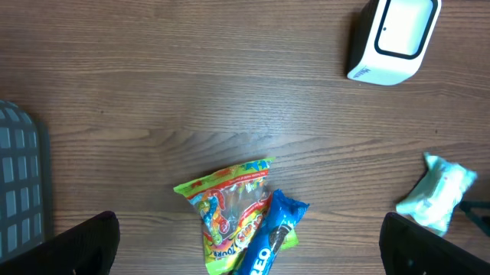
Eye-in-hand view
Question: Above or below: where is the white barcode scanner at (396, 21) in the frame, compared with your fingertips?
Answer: The white barcode scanner at (396, 21) appears above the fingertips in the frame.

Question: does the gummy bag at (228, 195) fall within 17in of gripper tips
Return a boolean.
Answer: true

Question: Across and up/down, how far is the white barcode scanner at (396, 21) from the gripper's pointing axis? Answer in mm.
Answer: To center the white barcode scanner at (396, 21) on the tool axis, the gripper moves 207mm right and 68mm up.

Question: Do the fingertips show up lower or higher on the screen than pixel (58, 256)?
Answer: In the shot, the fingertips appear higher than pixel (58, 256).

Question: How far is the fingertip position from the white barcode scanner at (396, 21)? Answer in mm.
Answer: It measures 375mm.

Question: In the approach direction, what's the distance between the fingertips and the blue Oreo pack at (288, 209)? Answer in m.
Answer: Around 0.193m forward.

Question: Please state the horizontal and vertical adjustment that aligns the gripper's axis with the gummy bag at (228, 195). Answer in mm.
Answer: The in-plane displacement from the gripper axis to the gummy bag at (228, 195) amounts to 23mm left and 141mm down.

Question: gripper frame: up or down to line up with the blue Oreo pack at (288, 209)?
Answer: In the tool frame, pointing straight at the blue Oreo pack at (288, 209) requires the gripper to move down.

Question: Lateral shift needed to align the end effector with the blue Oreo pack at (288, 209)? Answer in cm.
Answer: 5.8cm right to line up with the blue Oreo pack at (288, 209).

